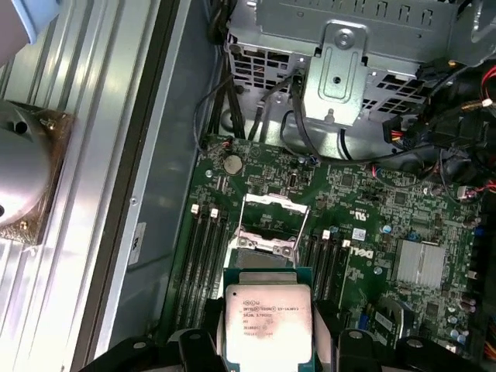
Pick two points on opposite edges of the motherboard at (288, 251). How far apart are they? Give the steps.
Real size ~ 30.3 cm
Edges: (180, 232), (466, 283)
Size in the image = sqrt((466 - 180)**2 + (283 - 232)**2) = 291 px
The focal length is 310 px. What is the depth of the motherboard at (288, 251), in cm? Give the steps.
Distance = focal length * real size / size in the image = 310 * 30.3 / 291 = 32.3 cm
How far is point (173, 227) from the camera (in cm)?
30.7
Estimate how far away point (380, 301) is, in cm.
29.0
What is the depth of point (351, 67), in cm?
25.3
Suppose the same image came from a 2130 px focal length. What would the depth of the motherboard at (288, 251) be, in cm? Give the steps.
Distance = focal length * real size / size in the image = 2130 * 30.3 / 291 = 221.8 cm
